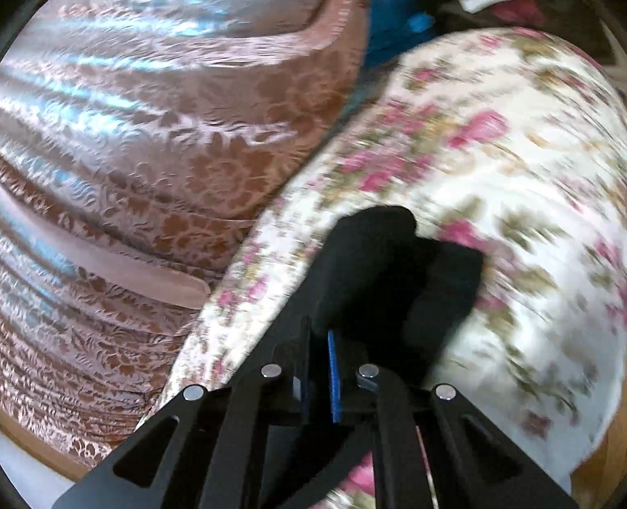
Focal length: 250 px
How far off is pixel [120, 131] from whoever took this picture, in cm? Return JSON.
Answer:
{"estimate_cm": 33.8}
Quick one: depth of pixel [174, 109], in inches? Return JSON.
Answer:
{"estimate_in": 14.0}
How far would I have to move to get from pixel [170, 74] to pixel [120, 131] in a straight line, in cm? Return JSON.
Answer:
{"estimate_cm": 16.1}
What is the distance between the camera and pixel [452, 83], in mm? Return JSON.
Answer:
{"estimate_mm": 243}
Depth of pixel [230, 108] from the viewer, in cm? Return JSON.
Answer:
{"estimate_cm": 37.5}
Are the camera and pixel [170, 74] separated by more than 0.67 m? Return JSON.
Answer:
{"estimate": false}
